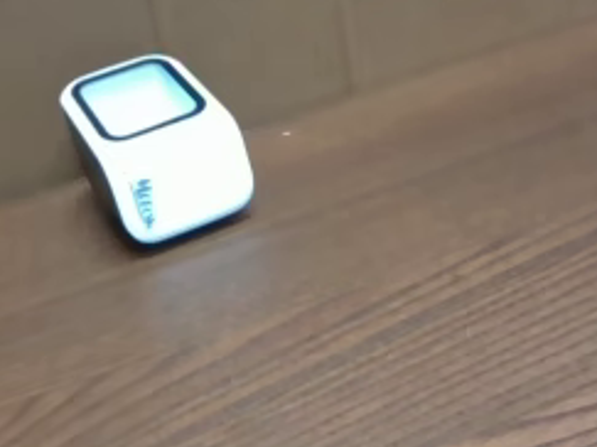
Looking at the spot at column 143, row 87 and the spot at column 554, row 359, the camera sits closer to the spot at column 554, row 359.
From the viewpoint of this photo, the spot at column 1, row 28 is 0.553 m away.
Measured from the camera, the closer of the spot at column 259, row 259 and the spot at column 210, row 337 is the spot at column 210, row 337.
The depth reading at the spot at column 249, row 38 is 0.626 m.
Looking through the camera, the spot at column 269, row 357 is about 0.390 m away.
